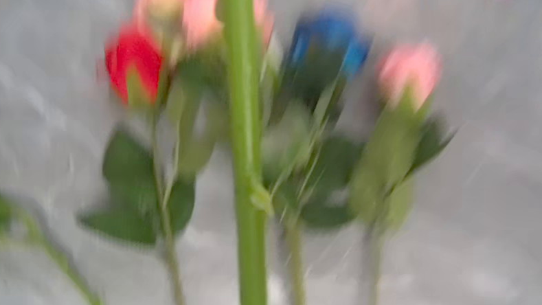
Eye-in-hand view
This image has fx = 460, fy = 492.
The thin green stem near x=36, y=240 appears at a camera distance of 33 centimetres.
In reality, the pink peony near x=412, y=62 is 5 centimetres wide.
